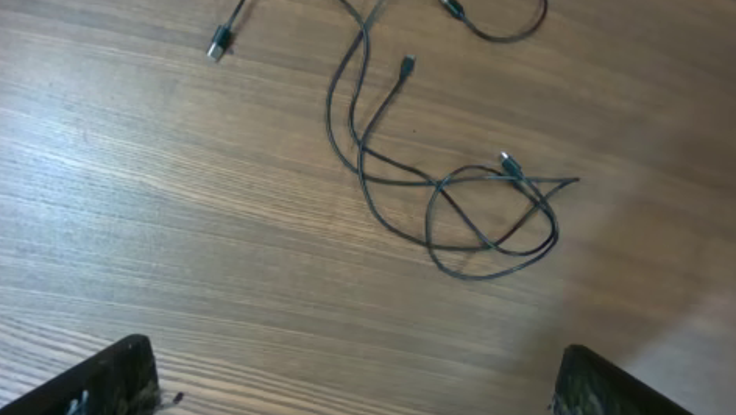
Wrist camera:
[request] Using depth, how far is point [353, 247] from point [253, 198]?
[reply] 97 mm
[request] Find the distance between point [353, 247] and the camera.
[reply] 454 mm
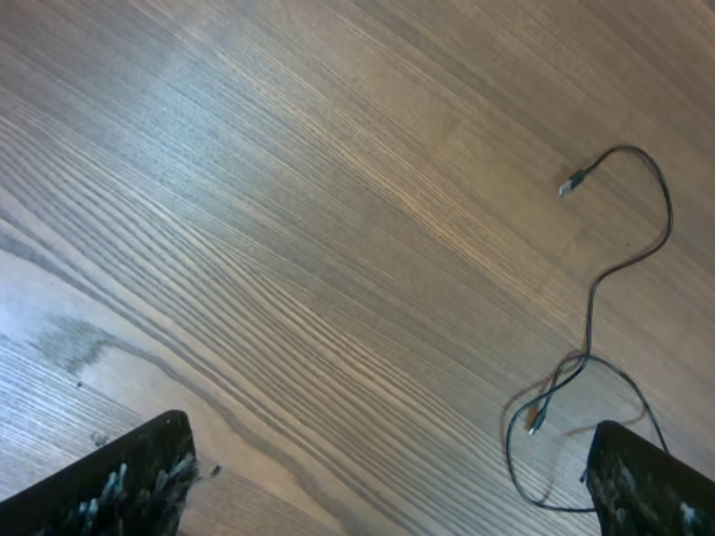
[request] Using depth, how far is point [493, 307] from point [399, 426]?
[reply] 142 mm
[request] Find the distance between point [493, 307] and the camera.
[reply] 454 mm
